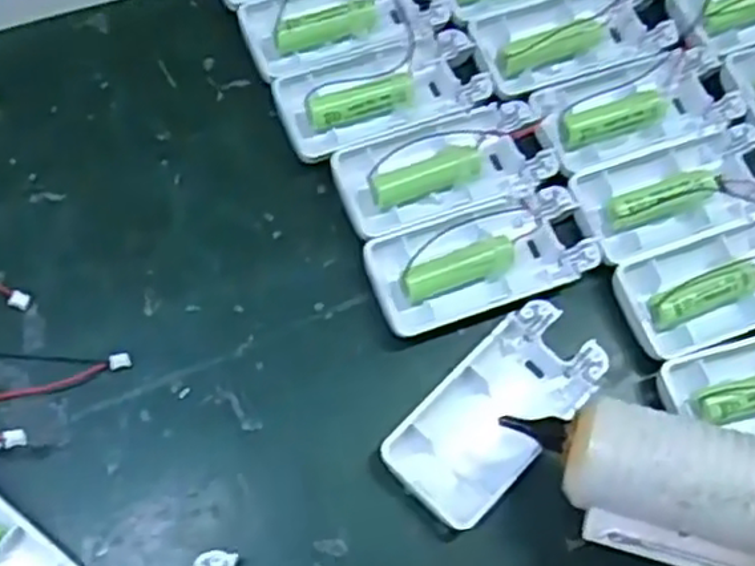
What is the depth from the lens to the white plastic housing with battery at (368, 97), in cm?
38.4
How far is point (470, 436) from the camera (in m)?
0.33
